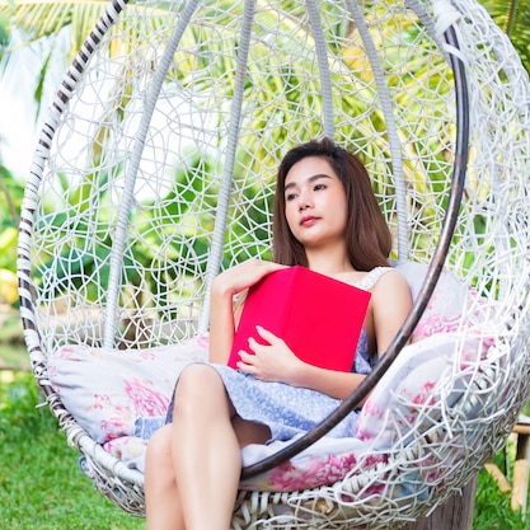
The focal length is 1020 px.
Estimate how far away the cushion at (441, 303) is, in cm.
207.2
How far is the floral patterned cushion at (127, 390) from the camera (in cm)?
214.5
